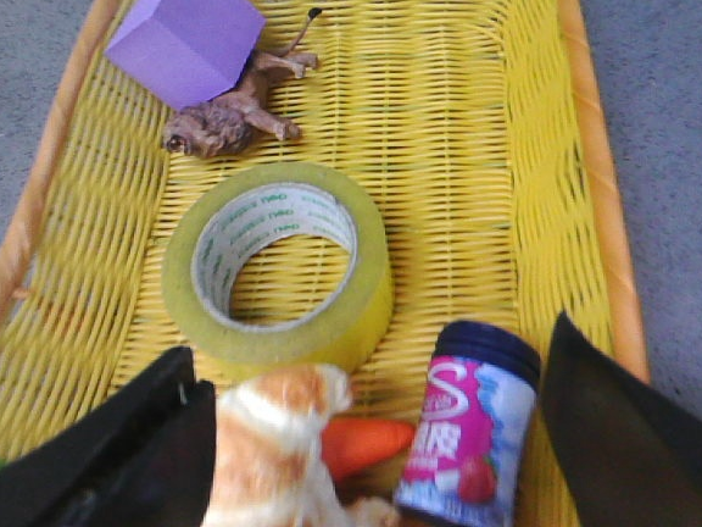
1. If a robot that mixes up left and right were told to grab the one on the right in this view, which of the pink-and-blue jar at [475, 430] or the brown toy animal at [232, 120] would it grab?
A. the brown toy animal B. the pink-and-blue jar
A.
2. Someone behind the camera has a finger on the tape at [280, 265]. Should I tell them to slide it left or right to reach the pink-and-blue jar at [475, 430]?
A. right B. left
A.
3. If a divider were set up midway between the orange carrot at [367, 442] and the brown toy animal at [232, 120], which compartment would the brown toy animal at [232, 120] end up in, from the camera's view: left or right?
A. right B. left
B.
4. Is the sign of range_to(the brown toy animal at [232, 120]) minus range_to(the pale bread bun at [273, 442]) negative or positive?
A. positive B. negative
A.
5. If the tape at [280, 265] were removed, would the number of items to the left of the gripper, from the camera's view, go down?
A. yes B. no
A.
